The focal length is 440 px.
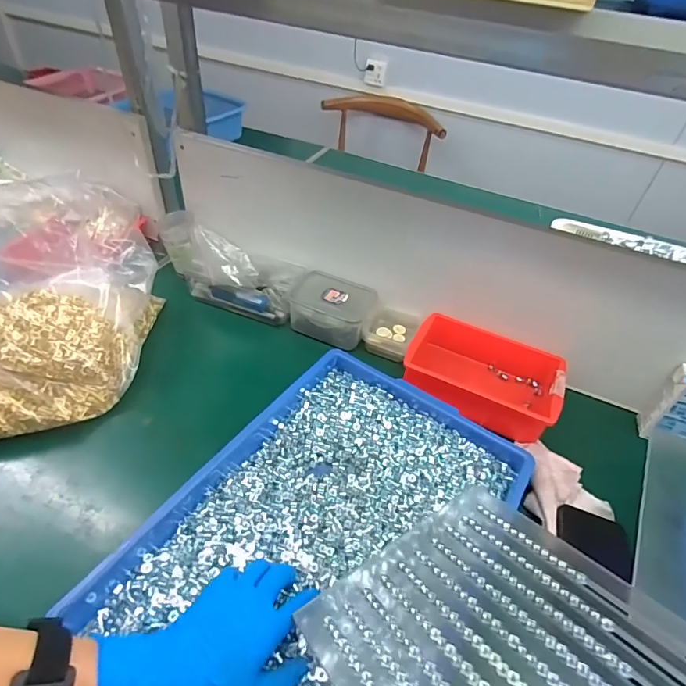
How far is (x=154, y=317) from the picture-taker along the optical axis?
2.190ft

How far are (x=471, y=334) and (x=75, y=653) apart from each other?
58.8 cm

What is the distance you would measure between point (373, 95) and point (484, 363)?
1.61 metres

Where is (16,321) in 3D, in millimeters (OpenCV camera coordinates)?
(-405, -26, 536)

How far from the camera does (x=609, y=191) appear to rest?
1.80 metres

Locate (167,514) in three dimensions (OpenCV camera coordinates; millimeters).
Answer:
(-176, 173, 435)

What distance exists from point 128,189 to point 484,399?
0.69 metres

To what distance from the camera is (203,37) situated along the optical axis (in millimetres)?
1561

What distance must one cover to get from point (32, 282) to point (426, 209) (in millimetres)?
720

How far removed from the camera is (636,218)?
5.836 ft

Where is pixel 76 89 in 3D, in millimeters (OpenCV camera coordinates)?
(-783, -745, 1294)

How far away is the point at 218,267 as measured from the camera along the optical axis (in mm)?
675

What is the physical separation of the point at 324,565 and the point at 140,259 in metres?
0.49

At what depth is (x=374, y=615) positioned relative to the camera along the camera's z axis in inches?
13.51

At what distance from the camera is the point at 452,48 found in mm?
391

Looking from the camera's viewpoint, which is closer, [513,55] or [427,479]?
[513,55]

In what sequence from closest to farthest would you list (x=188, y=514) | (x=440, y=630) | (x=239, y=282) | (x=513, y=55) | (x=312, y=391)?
(x=440, y=630), (x=513, y=55), (x=188, y=514), (x=312, y=391), (x=239, y=282)

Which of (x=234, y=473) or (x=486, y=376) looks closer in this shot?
(x=234, y=473)

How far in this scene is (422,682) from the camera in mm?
294

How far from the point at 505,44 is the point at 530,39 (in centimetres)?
2.0

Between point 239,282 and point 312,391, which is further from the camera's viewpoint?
point 239,282

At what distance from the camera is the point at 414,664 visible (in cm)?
30.6

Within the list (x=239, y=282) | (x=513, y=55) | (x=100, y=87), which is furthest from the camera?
(x=100, y=87)
